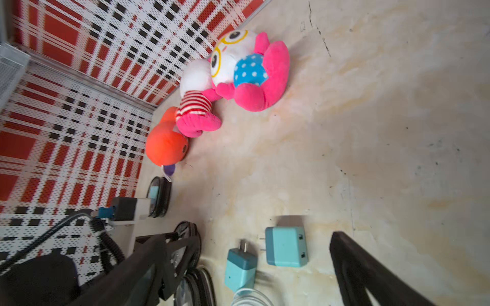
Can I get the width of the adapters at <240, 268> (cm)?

That'd be about 4.5cm.

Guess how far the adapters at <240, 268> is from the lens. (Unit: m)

Roughly 0.240m.

